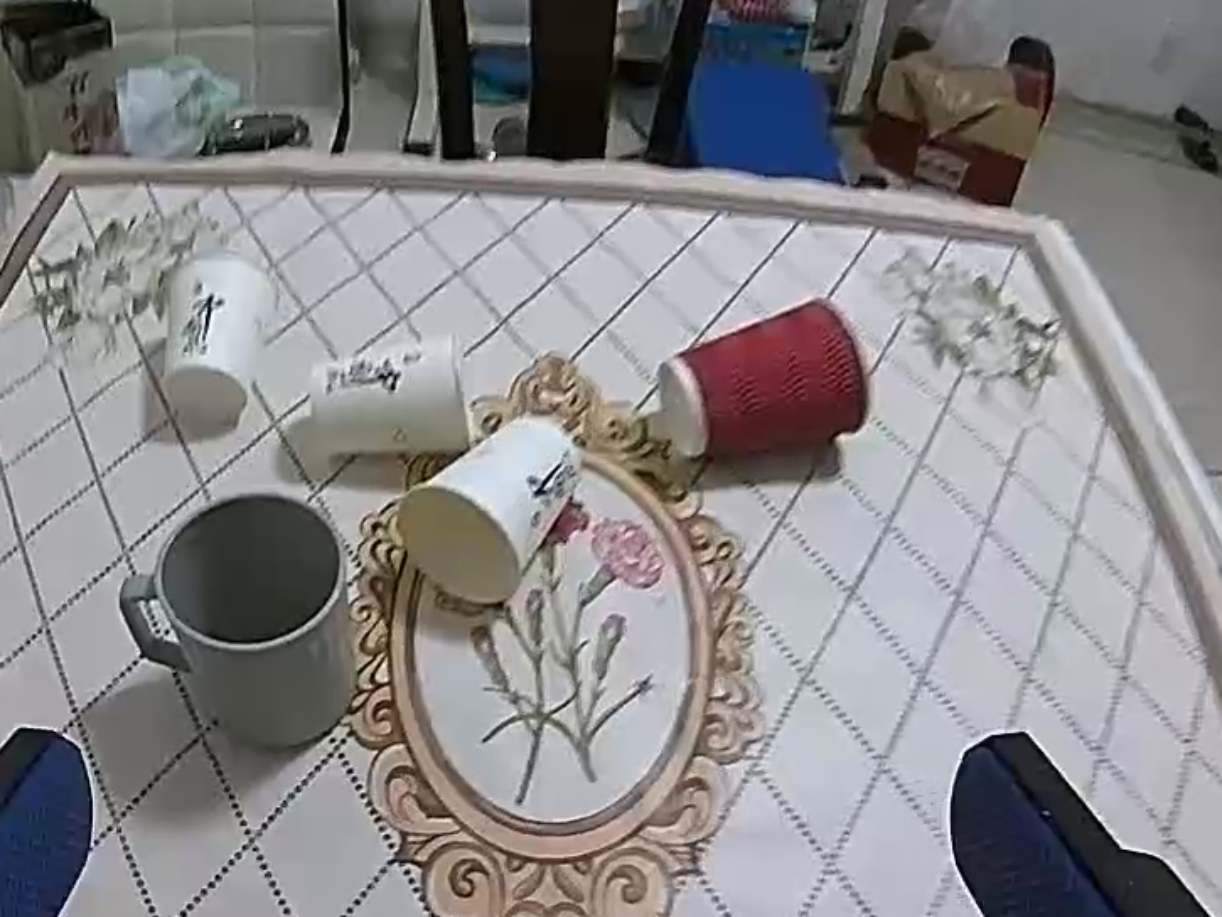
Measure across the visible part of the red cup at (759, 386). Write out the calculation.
True span ≈ 7.5 cm
Edges: (738, 331), (783, 449)
Span in pixels = √((783 − 738)² + (449 − 331)²) = 126 px
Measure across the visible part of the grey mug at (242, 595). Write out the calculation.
True span ≈ 11.0 cm
Edges: (177, 530), (348, 701)
Span in pixels = √((348 − 177)² + (701 − 530)²) = 242 px
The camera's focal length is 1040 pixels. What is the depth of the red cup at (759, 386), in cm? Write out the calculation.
Depth = focal length × true span ÷ span in pixels = 1040 × 7.5 ÷ 126 = 61.9 cm
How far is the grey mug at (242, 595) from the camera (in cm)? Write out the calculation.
Depth = focal length × true span ÷ span in pixels = 1040 × 11.0 ÷ 242 = 47.3 cm
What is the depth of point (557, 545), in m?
0.577
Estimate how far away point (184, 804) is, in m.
0.456
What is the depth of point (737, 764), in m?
0.488
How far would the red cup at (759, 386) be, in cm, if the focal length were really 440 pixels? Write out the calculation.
Depth = focal length × true span ÷ span in pixels = 440 × 7.5 ÷ 126 = 26.2 cm
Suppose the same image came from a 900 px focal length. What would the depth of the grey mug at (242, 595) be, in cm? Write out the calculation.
Depth = focal length × true span ÷ span in pixels = 900 × 11.0 ÷ 242 = 40.9 cm
